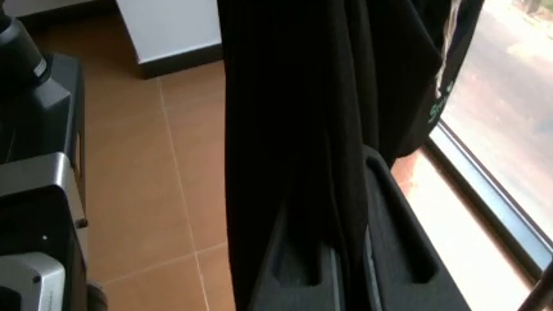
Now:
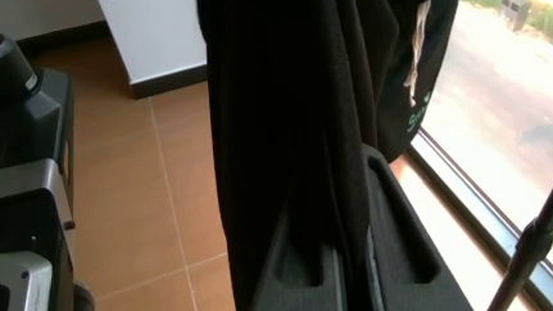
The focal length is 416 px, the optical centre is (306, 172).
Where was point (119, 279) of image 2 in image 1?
[125, 264]
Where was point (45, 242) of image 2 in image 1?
[57, 242]
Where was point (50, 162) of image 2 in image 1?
[61, 156]
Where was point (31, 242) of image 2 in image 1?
[42, 242]
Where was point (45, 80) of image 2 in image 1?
[54, 66]
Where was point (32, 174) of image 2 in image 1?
[42, 169]
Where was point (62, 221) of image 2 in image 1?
[74, 219]
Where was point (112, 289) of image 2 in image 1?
[118, 274]
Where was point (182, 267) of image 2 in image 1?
[189, 253]
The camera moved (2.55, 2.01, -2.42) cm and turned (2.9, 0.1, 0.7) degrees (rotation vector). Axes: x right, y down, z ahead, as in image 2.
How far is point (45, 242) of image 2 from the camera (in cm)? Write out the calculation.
In image 1: (57, 242)
Lens distortion: small
Corrected for the turn = (57, 242) rotated by (-2.9, -0.1, -0.7) degrees = (55, 267)
Shift in y = 267 - 242 = 25 px
Pixels from centre = 267 - 172 = 95 px
Depth = (focal length * move down - pixels from centre * move ahead) / shift = (416 * 2.01 - 95 * (-2.42)) / 25 = (836.16 - (-229.9)) / 25 = 1066.06 / 25 = 42.6 cm
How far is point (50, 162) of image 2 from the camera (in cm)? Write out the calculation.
In image 1: (61, 156)
Lens distortion: small
Corrected for the turn = (61, 156) rotated by (-2.9, -0.1, -0.7) degrees = (60, 180)
Shift in y = 180 - 162 = 18 px
Pixels from centre = 180 - 172 = 8 px
Depth = (focal length * move down - pixels from centre * move ahead) / shift = (416 * 2.01 - 8 * (-2.42)) / 18 = (836.16 - (-19.36)) / 18 = 855.52 / 18 = 47.5 cm
